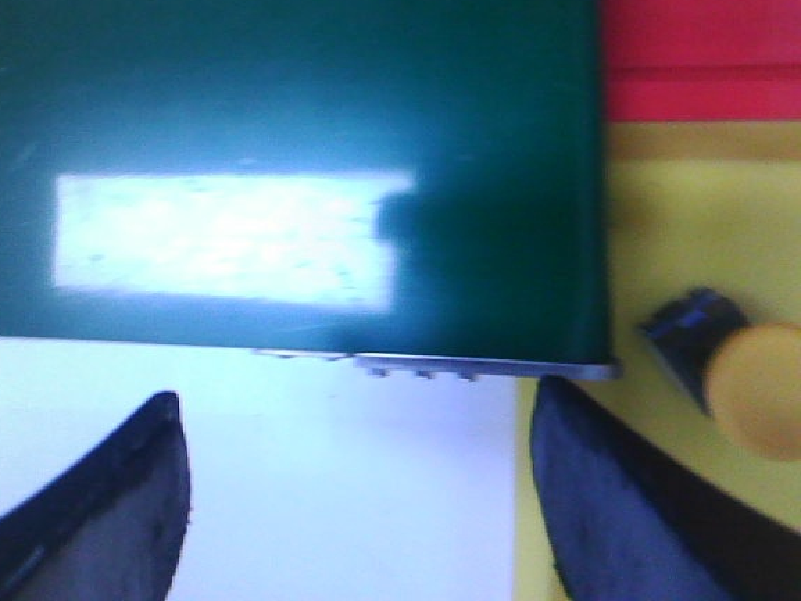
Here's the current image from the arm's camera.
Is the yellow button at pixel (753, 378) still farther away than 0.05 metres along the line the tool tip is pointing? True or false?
True
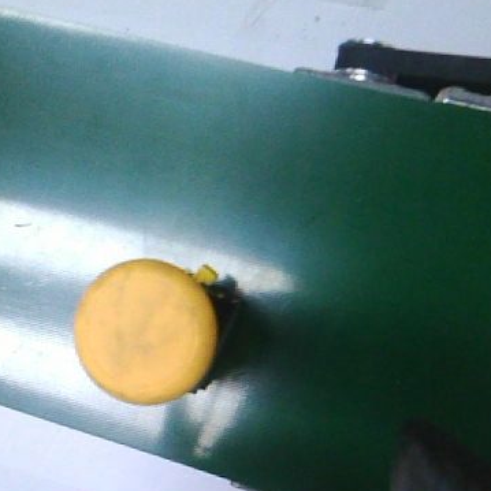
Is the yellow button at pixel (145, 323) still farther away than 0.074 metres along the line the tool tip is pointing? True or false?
False
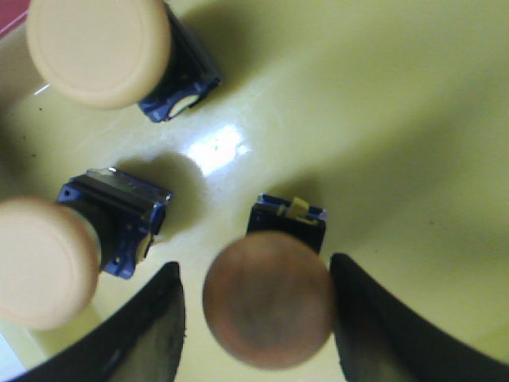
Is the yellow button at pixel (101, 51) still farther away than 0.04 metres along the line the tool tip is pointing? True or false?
False
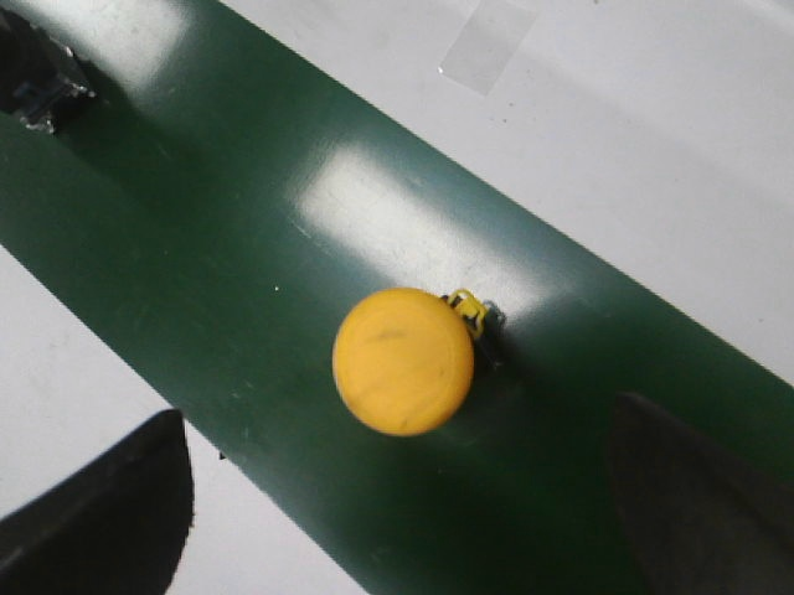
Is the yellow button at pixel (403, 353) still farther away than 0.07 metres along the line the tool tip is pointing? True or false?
False
